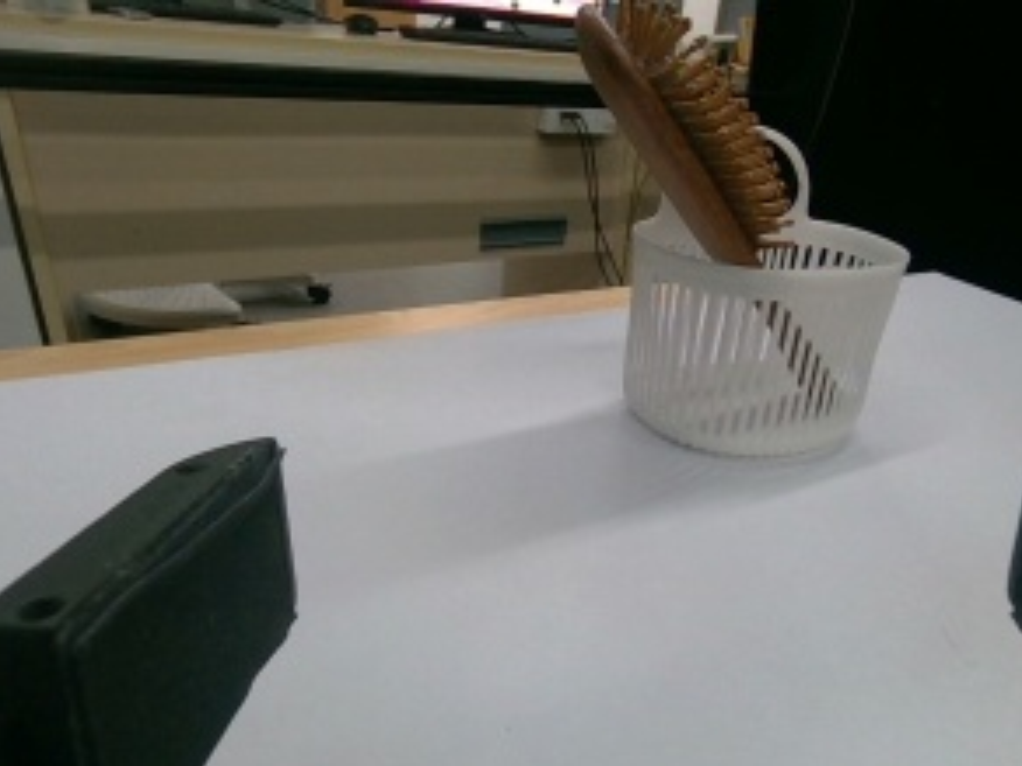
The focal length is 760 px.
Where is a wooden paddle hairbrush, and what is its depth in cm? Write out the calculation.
Pixel: (656, 78)
Endpoints: (643, 154), (734, 94)
Apparent size = √((734 - 643)² + (154 - 94)²) = 109 px
Physical size ≈ 4.2 cm
Distance = focal length × physical size / apparent size = 760 × 4.2 / 109 = 29.3 cm
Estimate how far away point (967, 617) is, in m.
0.27
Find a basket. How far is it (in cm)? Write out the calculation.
Pixel: (754, 341)
Endpoints: (636, 259), (880, 336)
Apparent size = √((880 - 636)² + (336 - 259)²) = 256 px
Physical size ≈ 11.9 cm
Distance = focal length × physical size / apparent size = 760 × 11.9 / 256 = 35.3 cm
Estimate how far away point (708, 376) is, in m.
0.34
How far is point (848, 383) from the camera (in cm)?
36.1
